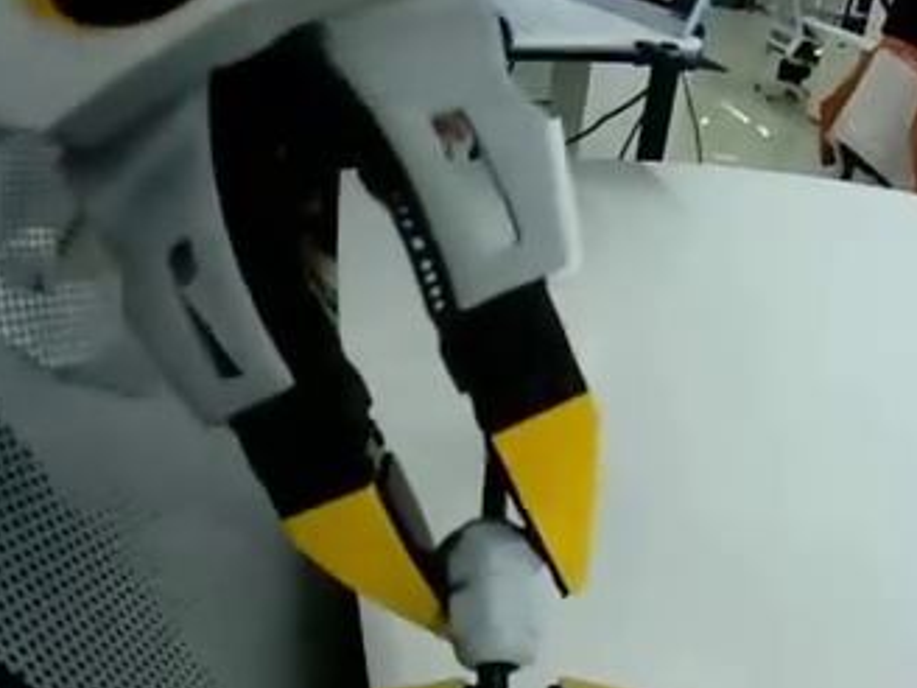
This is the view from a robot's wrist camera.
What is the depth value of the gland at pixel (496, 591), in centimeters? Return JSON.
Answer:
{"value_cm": 11.8}
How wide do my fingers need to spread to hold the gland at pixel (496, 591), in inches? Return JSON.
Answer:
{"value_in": 0.9}
